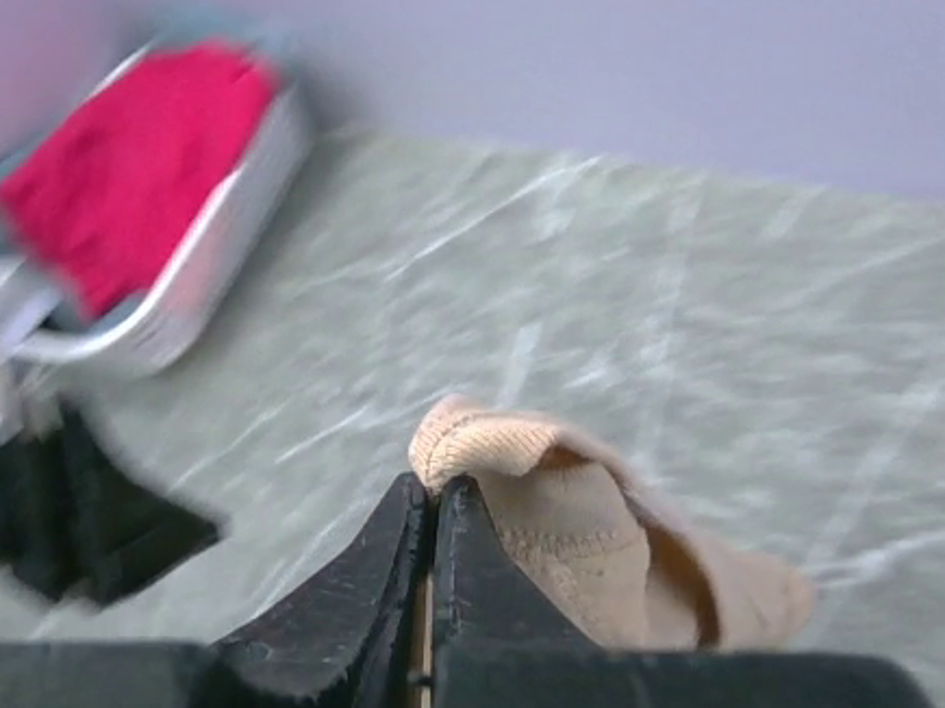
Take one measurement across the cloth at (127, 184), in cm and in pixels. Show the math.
True size: about 27.3 cm
Edge pixels: (43, 264), (258, 61)
Size in the image = sqrt((258 - 43)^2 + (264 - 61)^2) = 296 px
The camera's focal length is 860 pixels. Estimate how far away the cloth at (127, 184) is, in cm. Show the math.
Depth = focal length * true size / size in the image = 860 * 27.3 / 296 = 79.3 cm
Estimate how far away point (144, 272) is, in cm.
73.0
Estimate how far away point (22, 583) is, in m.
0.39
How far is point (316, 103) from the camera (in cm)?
85.4
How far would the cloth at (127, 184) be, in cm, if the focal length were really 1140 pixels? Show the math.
Depth = focal length * true size / size in the image = 1140 * 27.3 / 296 = 105.1 cm
